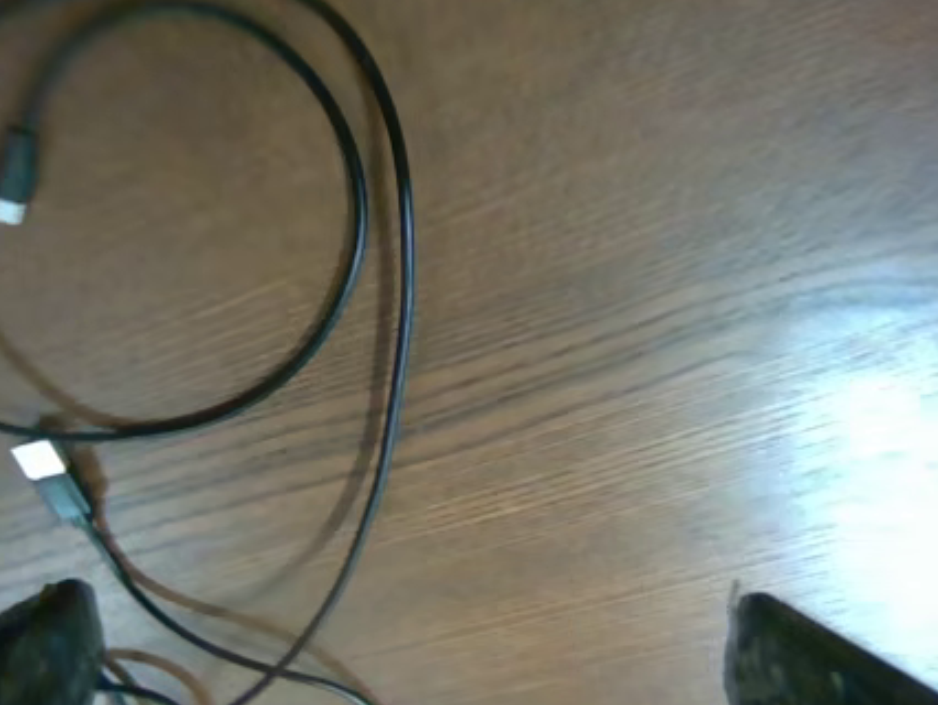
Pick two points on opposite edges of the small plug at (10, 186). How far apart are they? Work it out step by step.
Physical span ≈ 2.8 cm
Endpoints: (2, 223), (25, 129)
Span in pixels = √((25 − 2)² + (223 − 129)²) = 97 px
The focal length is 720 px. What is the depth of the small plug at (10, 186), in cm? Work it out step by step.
Distance from the camera = focal length × physical span ÷ span in pixels = 720 × 2.8 ÷ 97 = 20.8 cm
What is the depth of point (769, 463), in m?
0.22
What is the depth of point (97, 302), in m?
0.22
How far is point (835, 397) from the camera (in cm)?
21.0
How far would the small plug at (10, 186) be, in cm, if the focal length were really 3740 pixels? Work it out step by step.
Distance from the camera = focal length × physical span ÷ span in pixels = 3740 × 2.8 ÷ 97 = 108.0 cm
